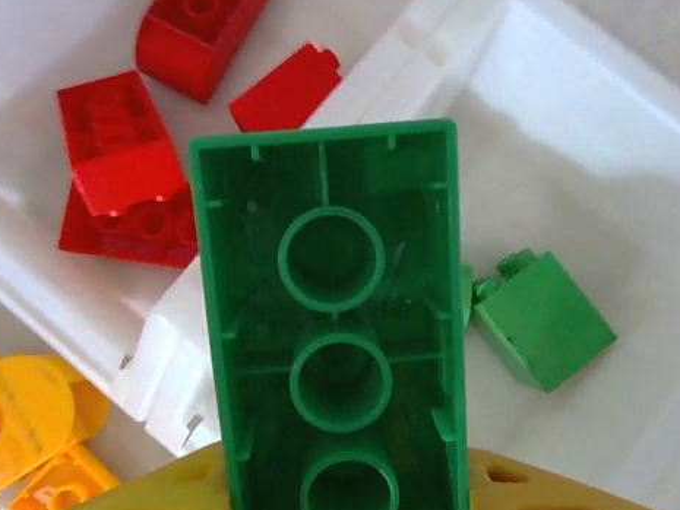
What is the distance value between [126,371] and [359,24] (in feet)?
0.529

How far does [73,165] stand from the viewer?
175 mm

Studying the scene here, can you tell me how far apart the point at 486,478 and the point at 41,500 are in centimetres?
19.7

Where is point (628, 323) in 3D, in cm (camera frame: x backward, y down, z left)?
(-20.0, 2.4, -10.1)

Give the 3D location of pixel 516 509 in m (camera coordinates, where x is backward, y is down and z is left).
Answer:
(-0.069, 0.031, -0.022)

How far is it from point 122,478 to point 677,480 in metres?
0.192

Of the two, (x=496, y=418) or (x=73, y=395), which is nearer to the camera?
(x=73, y=395)

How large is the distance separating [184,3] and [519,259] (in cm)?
15.8

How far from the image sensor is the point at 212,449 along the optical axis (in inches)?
3.28

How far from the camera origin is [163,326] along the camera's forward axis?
0.152 meters

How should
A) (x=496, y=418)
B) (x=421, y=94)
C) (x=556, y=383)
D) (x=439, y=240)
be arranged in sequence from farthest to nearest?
(x=496, y=418) > (x=556, y=383) > (x=421, y=94) > (x=439, y=240)

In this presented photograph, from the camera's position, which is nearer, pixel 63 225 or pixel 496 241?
pixel 63 225

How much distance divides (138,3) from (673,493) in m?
0.244

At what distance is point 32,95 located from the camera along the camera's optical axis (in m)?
0.213

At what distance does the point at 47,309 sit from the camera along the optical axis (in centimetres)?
19.2

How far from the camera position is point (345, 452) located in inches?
2.82

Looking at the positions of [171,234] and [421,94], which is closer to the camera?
[421,94]

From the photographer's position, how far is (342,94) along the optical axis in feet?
0.524

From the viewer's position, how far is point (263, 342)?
0.079 m

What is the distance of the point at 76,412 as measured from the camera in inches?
7.86

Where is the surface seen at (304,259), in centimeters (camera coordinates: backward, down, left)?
(-7.8, 0.1, 0.5)

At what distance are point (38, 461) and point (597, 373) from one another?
0.635ft

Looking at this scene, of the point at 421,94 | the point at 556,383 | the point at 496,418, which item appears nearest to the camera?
the point at 421,94
